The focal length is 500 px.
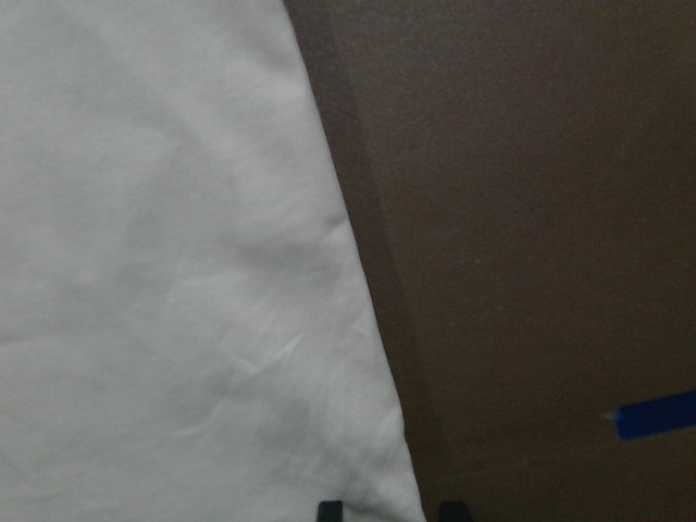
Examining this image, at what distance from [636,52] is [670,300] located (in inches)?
2.83

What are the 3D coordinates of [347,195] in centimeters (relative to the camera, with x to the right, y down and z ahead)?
(-0.1, -1.9, 15.0)

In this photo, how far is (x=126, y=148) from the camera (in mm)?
154

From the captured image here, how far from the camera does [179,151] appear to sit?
0.152 meters

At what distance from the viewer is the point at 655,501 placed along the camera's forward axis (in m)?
0.145

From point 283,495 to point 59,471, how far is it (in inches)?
2.81

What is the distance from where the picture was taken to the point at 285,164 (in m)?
0.150

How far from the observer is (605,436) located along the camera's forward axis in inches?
5.73

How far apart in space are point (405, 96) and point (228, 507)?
0.135 m

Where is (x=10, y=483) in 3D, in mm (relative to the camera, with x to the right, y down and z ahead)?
(-107, 71, 158)

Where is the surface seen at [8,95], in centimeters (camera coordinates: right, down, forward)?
(-10.6, -5.1, 15.6)

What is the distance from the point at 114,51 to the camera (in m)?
0.153

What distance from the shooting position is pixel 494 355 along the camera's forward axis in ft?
0.484

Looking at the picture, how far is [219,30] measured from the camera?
151 millimetres

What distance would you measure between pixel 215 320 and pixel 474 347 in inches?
3.06

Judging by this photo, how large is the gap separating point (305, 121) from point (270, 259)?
0.042m

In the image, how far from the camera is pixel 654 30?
143mm

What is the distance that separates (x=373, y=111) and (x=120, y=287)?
0.094m
